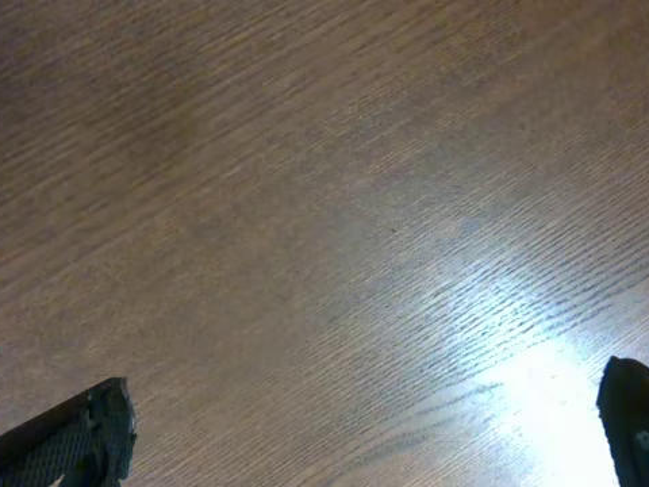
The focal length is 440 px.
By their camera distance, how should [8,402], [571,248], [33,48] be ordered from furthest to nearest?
[571,248], [8,402], [33,48]

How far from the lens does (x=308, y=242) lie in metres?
0.20

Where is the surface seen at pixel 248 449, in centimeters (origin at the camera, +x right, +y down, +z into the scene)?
(-3.6, 9.9, 21.2)

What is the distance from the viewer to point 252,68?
0.18m

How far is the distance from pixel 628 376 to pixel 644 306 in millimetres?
200

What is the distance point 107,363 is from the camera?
193 millimetres

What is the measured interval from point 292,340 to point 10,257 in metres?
0.12

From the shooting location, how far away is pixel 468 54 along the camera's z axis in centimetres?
19.3

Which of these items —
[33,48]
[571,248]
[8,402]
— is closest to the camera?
[33,48]

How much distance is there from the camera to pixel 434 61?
191 mm

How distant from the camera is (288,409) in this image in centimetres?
21.1

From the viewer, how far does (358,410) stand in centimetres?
21.8

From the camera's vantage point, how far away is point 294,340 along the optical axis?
205 millimetres

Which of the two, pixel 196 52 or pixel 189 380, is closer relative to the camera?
pixel 196 52

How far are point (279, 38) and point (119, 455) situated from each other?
0.16m

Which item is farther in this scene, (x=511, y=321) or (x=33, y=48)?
(x=511, y=321)

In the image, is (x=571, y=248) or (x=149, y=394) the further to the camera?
(x=571, y=248)

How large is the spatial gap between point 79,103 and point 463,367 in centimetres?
21.0

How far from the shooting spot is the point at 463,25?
19.0 centimetres

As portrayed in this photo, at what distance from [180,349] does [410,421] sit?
120 mm

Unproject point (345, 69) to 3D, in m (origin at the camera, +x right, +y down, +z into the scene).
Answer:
(0.009, -0.074, 0.186)

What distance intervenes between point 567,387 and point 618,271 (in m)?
0.07

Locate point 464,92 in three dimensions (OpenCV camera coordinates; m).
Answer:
(0.064, -0.068, 0.196)
